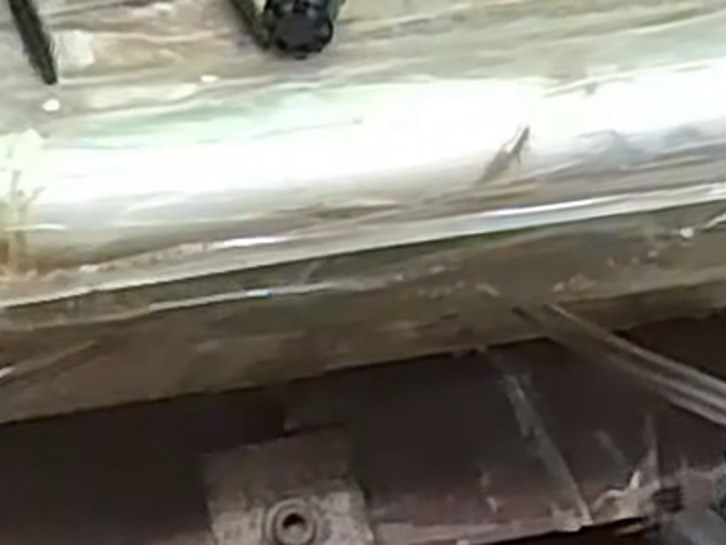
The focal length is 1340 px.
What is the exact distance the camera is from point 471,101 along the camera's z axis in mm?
248

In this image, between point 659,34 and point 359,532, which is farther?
point 359,532

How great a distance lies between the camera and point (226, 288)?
0.24 meters

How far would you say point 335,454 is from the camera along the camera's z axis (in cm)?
30.7

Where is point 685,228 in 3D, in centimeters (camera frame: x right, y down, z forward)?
(6.1, -0.8, 26.0)

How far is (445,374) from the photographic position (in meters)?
0.32

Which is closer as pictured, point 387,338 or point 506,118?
point 506,118

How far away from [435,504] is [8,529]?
9.8 cm

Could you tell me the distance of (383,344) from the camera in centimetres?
33.7

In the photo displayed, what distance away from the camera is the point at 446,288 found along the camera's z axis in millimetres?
252

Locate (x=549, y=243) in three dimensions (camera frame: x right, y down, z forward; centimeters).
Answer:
(3.4, -0.5, 25.2)

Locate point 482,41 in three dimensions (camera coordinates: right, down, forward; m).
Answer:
(0.023, -0.045, 0.265)

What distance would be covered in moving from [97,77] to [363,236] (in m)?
0.06

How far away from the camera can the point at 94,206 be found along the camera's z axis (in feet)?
0.75

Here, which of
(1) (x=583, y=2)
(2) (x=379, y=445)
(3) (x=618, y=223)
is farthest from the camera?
(2) (x=379, y=445)

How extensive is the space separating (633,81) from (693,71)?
12 millimetres

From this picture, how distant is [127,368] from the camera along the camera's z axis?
324 mm

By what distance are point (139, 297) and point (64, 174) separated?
0.03 m

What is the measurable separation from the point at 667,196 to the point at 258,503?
112mm

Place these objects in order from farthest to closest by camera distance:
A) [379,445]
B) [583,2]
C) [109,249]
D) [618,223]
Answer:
[379,445] → [583,2] → [618,223] → [109,249]

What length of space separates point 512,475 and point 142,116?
5.15 inches

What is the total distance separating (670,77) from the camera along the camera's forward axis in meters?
0.26
